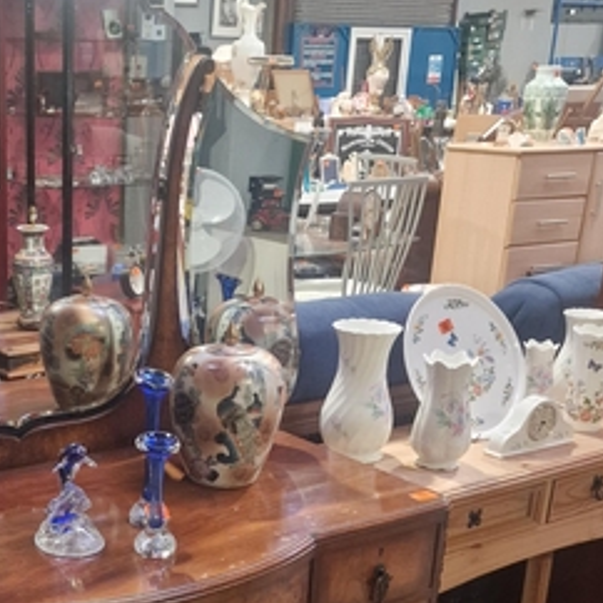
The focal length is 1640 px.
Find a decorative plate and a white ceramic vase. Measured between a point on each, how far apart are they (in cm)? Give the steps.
Decorative plate: at (477, 342), depth ≈ 298.6 cm
White ceramic vase: at (360, 389), depth ≈ 266.9 cm
Gap in the image plane ≈ 28.6 cm
Depth gap = 298.6 − 266.9 = 31.7 cm
Total distance = √(gap in the image plane² + depth gap²) = √(28.6² + 31.7²) = 42.7 cm
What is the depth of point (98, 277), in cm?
258.6
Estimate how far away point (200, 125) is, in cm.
257.9
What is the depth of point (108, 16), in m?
2.53
